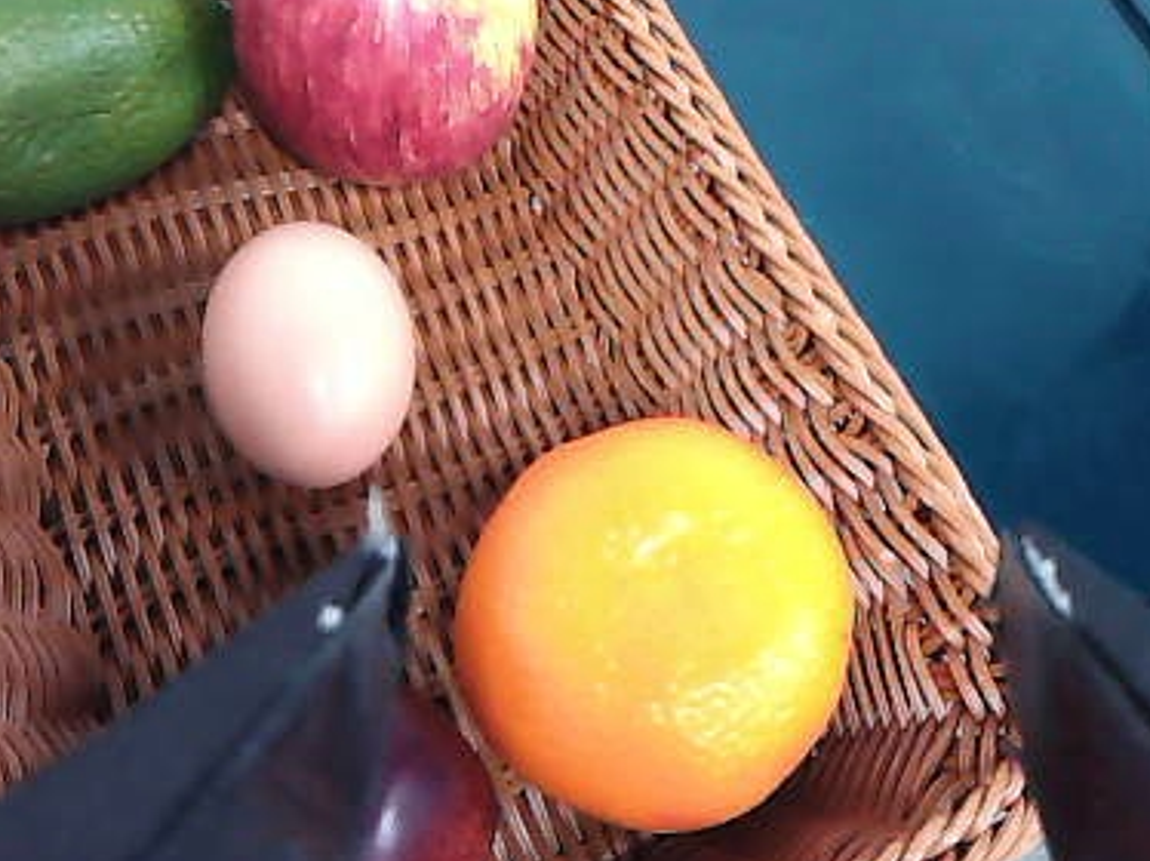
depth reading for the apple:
302 millimetres
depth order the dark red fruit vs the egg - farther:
the egg
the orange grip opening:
75 millimetres
